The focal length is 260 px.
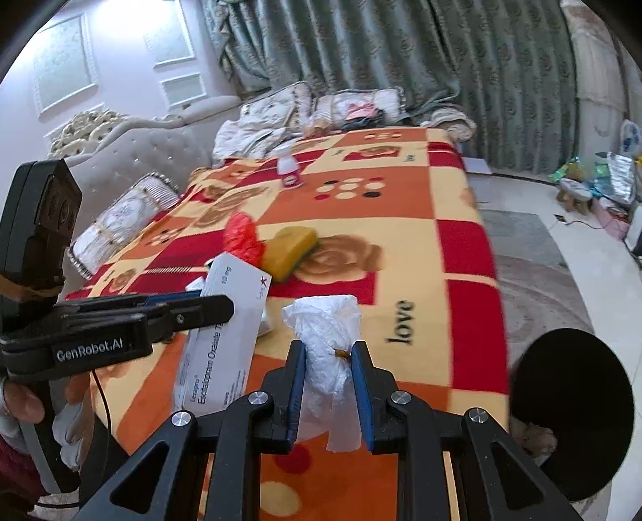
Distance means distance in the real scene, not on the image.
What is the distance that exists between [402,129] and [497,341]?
3.109ft

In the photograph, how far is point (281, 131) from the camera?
1.61 m

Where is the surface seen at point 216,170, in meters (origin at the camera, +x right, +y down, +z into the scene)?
(-0.506, -0.447, 1.123)

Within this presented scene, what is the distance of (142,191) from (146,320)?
1.24m

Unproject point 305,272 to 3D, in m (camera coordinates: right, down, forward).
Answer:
(-0.021, 0.016, 0.331)

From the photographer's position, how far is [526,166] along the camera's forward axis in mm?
1457

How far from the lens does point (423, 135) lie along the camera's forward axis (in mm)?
788

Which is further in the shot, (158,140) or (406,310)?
(158,140)

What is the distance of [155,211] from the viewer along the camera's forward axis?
97.5 centimetres

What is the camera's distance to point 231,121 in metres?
1.72

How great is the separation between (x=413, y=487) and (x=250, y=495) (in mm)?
37

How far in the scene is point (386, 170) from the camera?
21.91 inches

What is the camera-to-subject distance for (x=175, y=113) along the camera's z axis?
1421 millimetres

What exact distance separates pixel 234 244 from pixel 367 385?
253 mm

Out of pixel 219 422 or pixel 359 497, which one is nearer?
pixel 219 422

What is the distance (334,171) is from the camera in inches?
24.30

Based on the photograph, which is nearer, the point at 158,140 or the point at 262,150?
the point at 158,140

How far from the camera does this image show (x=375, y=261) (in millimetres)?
315

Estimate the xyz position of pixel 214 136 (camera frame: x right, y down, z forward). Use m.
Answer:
(-0.786, -0.939, 1.623)

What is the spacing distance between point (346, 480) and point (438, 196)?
1.436ft

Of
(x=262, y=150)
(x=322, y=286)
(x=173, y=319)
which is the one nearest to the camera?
(x=173, y=319)

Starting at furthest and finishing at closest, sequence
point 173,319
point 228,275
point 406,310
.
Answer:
point 406,310
point 228,275
point 173,319

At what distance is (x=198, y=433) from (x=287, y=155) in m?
0.58
